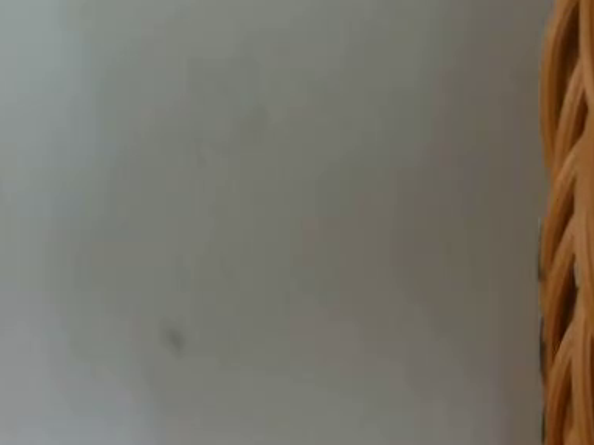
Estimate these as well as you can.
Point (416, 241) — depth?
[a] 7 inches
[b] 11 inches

a

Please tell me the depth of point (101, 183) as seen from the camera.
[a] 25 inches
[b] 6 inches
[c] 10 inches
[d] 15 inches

b

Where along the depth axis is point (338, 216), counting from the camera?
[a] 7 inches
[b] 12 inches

a

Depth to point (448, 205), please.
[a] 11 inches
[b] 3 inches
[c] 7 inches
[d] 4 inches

c

